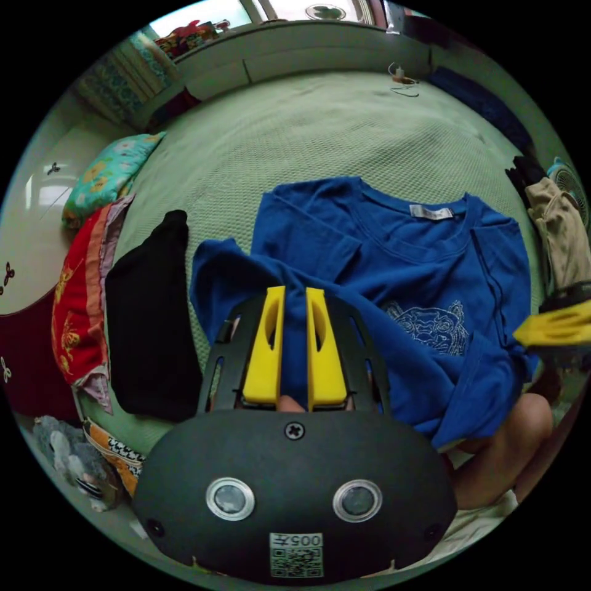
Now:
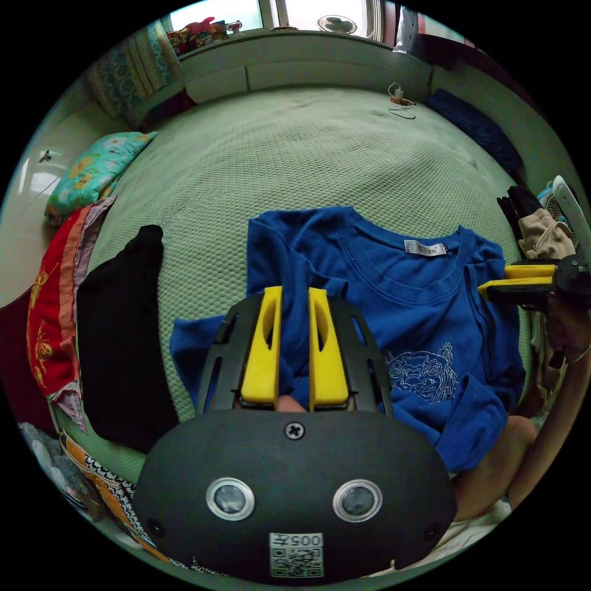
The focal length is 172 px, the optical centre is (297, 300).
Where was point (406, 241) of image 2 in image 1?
[411, 206]
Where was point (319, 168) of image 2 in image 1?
[324, 148]
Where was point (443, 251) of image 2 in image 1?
[449, 215]
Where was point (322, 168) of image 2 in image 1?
[328, 148]
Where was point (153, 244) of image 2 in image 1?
[179, 225]
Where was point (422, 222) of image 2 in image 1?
[427, 190]
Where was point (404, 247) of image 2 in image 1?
[409, 212]
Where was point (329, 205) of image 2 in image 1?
[337, 176]
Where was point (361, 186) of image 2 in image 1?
[365, 160]
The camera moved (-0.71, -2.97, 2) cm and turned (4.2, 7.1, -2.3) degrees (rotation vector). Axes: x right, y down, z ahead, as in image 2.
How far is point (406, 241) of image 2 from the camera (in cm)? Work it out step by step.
Match in image 1: (411, 206)
Lens distortion: too large to triangulate
Estimated depth ≈ 18.8 cm
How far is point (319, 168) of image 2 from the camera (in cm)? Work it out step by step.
Match in image 1: (324, 148)
Lens distortion: too large to triangulate
Estimated depth ≈ 22.7 cm
